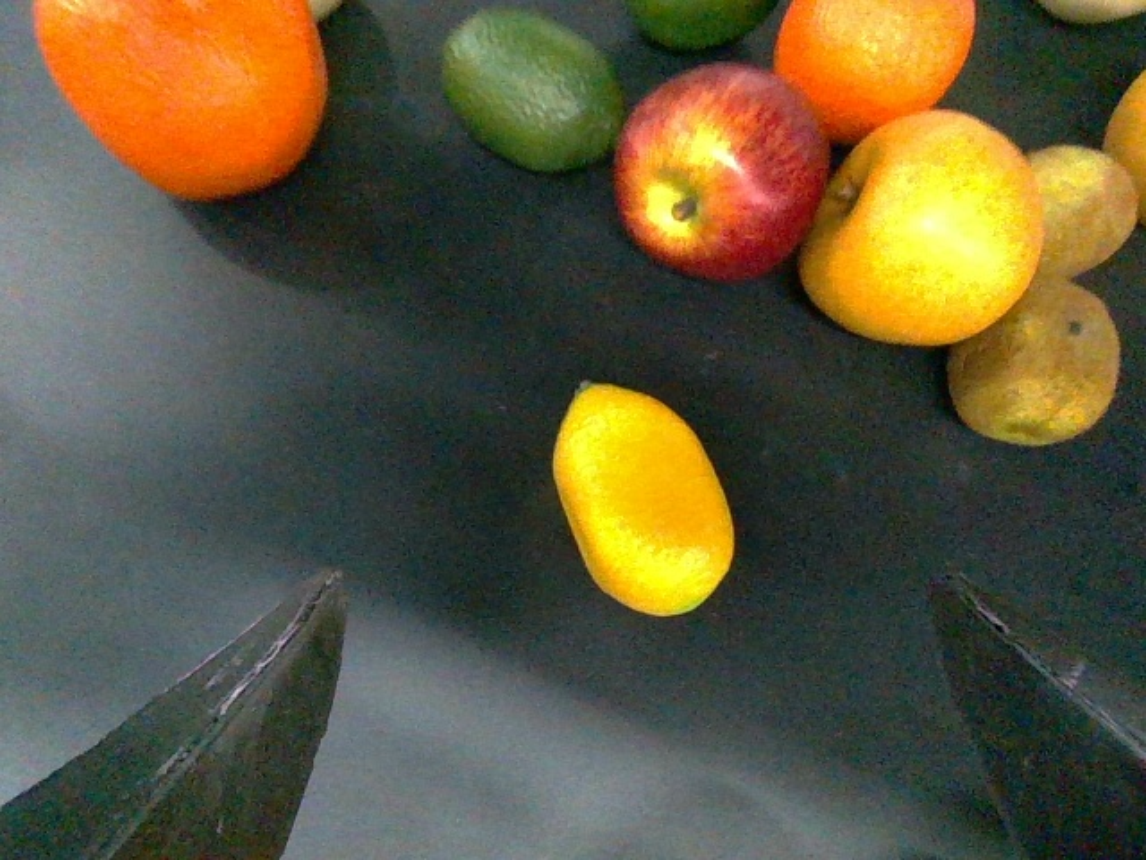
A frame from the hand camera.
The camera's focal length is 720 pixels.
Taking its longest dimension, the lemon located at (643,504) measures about 79 mm.
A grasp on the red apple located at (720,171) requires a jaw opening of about 73 mm.
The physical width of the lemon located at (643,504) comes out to 50 mm.
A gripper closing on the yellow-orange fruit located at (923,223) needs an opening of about 74 mm.
